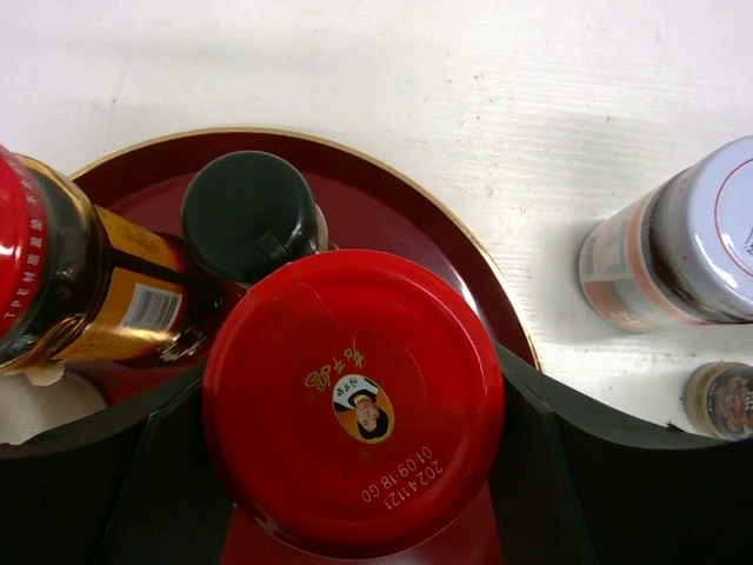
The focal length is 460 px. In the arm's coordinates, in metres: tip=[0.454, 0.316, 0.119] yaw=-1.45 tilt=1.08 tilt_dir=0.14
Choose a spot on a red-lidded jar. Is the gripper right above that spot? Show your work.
Red-lidded jar: at (353, 399)
Going straight down, the gripper lands at: (363, 346)
Error right in the picture ≈ 0.003 m
Error up in the picture ≈ -0.015 m
Picture right, in the arm's axes = (cos(yaw), sin(yaw)) = (cos(-1.45), sin(-1.45)) = (0.121, -0.993)
Picture up, in the arm's axes = (-sin(yaw), cos(yaw)) = (0.993, 0.121)
Move = error right × picture right + error up × picture up = 0.003 × (0.121, -0.993) + (-0.015) × (0.993, 0.121) = (-0.015, -0.005) m
New position = tip + move = (0.454, 0.316) + (-0.015, -0.005) = (0.439, 0.311) m
Length of the move = √((-0.015)² + (-0.005)²) = 0.016 m
Lined up (within 0.02 m)? 0.016 < 0.02, so yes
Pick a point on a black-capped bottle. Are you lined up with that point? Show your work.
Black-capped bottle: at (251, 214)
Going straight down, the gripper lands at: (363, 346)
Error right in the picture ≈ -0.031 m
Error up in the picture ≈ 0.038 m
Picture right, in the arm's axes = (cos(yaw), sin(yaw)) = (cos(-1.45), sin(-1.45)) = (0.121, -0.993)
Picture up, in the arm's axes = (-sin(yaw), cos(yaw)) = (0.993, 0.121)
Move = error right × picture right + error up × picture up = -0.031 × (0.121, -0.993) + 0.038 × (0.993, 0.121) = (0.034, 0.035) m
New position = tip + move = (0.454, 0.316) + (0.034, 0.035) = (0.488, 0.351) m
Length of the move = √(0.034² + 0.035²) = 0.049 m
Lined up (within 0.02 m)? 0.049 ≥ 0.02, so no
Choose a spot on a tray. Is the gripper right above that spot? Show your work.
Tray: at (471, 271)
Going straight down, the gripper lands at: (363, 346)
Error right in the picture ≈ 0.047 m
Error up in the picture ≈ 0.043 m
Picture right, in the arm's axes = (cos(yaw), sin(yaw)) = (cos(-1.45), sin(-1.45)) = (0.121, -0.993)
Picture up, in the arm's axes = (-sin(yaw), cos(yaw)) = (0.993, 0.121)
Move = error right × picture right + error up × picture up = 0.047 × (0.121, -0.993) + 0.043 × (0.993, 0.121) = (0.048, -0.041) m
New position = tip + move = (0.454, 0.316) + (0.048, -0.041) = (0.502, 0.275) m
Length of the move = √(0.048² + (-0.041)²) = 0.063 m
Lined up (within 0.02 m)? 0.063 ≥ 0.02, so no
